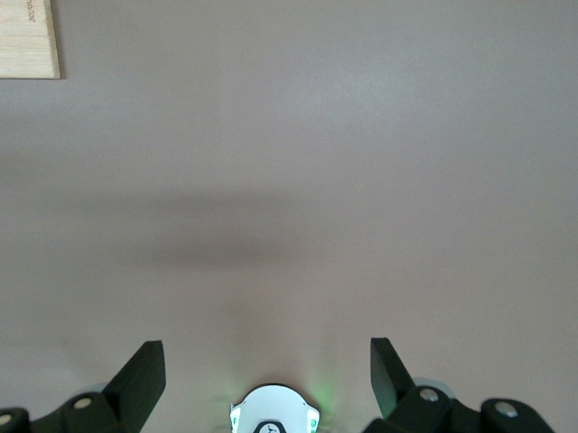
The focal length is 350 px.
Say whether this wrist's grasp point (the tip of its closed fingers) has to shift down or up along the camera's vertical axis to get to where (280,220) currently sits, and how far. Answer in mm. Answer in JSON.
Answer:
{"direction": "up", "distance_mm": 55}

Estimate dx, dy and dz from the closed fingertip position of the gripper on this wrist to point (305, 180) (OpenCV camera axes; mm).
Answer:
(37, -126, 464)

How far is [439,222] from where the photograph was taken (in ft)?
2.090

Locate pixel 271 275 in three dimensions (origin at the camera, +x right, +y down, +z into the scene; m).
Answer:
(-0.038, 0.111, 0.674)

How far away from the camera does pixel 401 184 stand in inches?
24.54

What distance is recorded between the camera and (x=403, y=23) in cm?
56.1

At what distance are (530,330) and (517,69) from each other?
489 millimetres

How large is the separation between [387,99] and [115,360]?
749mm

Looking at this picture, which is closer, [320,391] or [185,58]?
[185,58]

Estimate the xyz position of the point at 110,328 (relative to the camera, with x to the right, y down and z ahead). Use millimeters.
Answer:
(-373, 229, 716)

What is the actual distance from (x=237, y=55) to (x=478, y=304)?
638mm

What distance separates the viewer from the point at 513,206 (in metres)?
0.625

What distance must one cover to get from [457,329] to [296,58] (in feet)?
1.946

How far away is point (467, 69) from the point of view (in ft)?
1.882

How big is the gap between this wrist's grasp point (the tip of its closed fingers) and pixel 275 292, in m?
0.526

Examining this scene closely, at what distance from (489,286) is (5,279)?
95.5 centimetres

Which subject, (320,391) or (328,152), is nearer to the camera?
(328,152)

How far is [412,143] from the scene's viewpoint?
0.606 meters

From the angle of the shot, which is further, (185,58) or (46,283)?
(46,283)

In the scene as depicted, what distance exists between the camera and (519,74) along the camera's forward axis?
1.877 ft

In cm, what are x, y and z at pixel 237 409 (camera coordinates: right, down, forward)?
(-11.3, 40.5, 73.5)

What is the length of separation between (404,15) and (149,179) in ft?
1.692

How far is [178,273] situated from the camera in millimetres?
680

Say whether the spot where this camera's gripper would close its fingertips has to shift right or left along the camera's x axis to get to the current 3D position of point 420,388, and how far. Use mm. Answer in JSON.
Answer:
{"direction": "right", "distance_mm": 51}

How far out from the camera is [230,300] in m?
0.690
